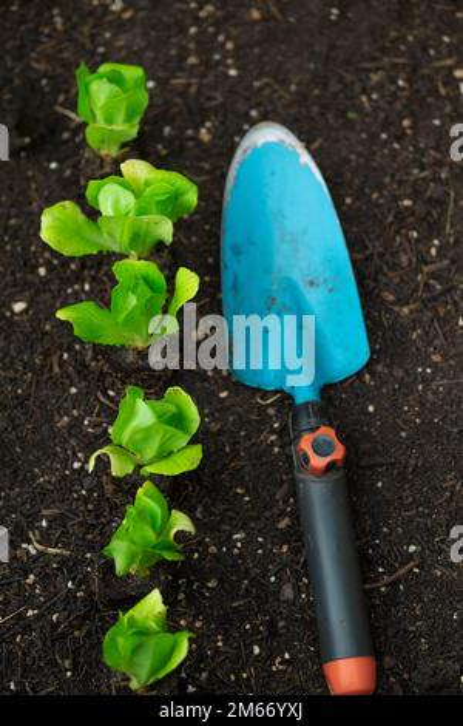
> depth of the garden trowel
(in meters) Round it. Number only.
1.02
> how far between the black trowel handle located at (332, 559) and the garden trowel located at (301, 359)
(in meters) Round it. Number only.
0.14
> please estimate depth for the orange handle end
(in meters) Round it. Number only.
0.92
> Taking depth into account, what's the distance between the orange handle end located at (351, 675) and the lettuce seedling located at (121, 212) (meters)? Round it. Number only.
0.29
